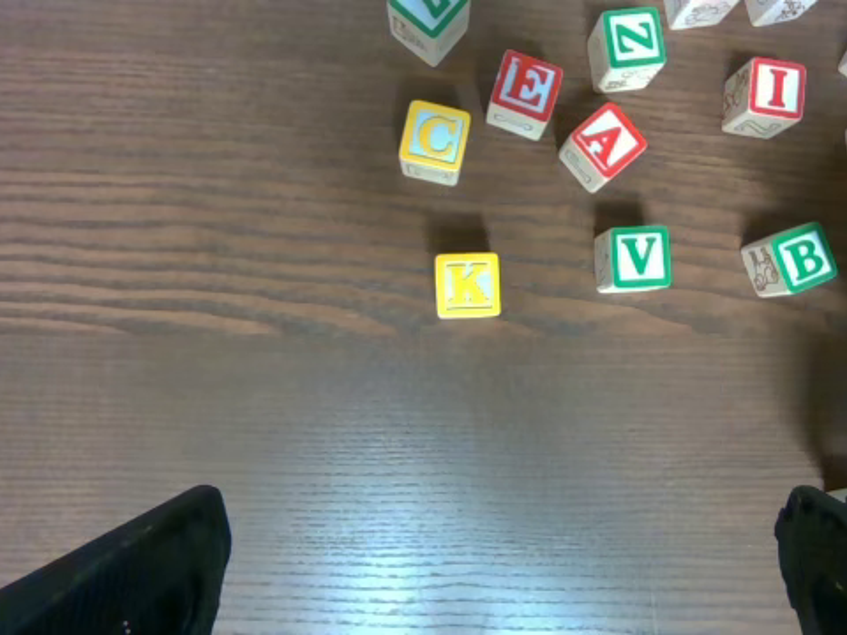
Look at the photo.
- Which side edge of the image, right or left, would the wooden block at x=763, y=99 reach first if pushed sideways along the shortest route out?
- Right.
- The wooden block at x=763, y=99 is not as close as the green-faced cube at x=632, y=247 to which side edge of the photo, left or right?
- Left.
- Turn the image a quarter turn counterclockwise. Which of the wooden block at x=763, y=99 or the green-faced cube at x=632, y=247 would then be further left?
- The wooden block.
